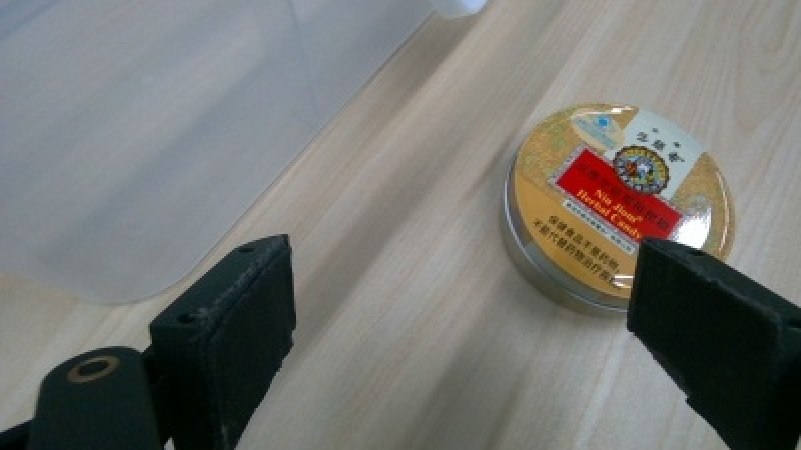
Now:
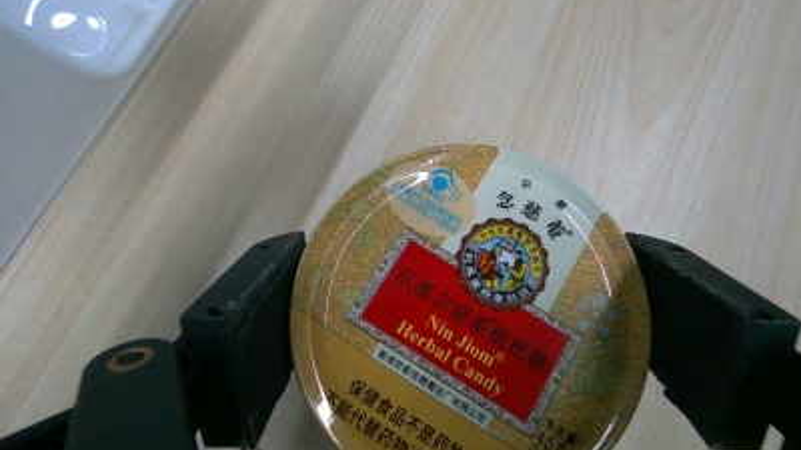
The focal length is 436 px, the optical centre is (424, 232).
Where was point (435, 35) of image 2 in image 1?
[592, 54]
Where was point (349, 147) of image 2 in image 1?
[532, 114]
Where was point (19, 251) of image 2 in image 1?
[310, 144]
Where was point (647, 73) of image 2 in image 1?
[748, 97]
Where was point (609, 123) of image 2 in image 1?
[720, 125]
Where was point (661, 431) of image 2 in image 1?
hidden
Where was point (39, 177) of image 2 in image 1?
[325, 103]
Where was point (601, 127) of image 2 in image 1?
[713, 127]
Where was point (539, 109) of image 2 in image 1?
[667, 109]
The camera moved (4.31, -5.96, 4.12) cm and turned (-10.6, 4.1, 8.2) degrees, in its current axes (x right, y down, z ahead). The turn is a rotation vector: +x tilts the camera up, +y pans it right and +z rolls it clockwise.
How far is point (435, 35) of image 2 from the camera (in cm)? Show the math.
In image 1: (592, 54)
Lens distortion: small
Without the rotation = (592, 54) rotated by (10.6, -4.1, -8.2) degrees = (538, -66)
Parallax in x = 538 - 435 = 103 px
Pixels from centre = 538 - 424 = 114 px
Depth = (focal length * move right - pixels from centre * move ahead) / parallax = (436 * 4.31 - 114 * 4.12) / 103 = (1879.16 - 469.68) / 103 = 1409.48 / 103 = 13.7 cm
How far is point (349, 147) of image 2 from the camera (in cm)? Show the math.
In image 1: (532, 114)
Lens distortion: small
Without the rotation = (532, 114) rotated by (10.6, -4.1, -8.2) degrees = (481, 11)
Parallax in y = 11 - 147 = -136 px
Pixels from centre = 11 - 232 = -221 px
Depth = (focal length * move down - pixels from centre * move ahead) / parallax = (436 * (-5.96) - (-221) * 4.12) / (-136) = (-2598.56 - (-910.52)) / (-136) = -1688.04 / (-136) = 12.4 cm
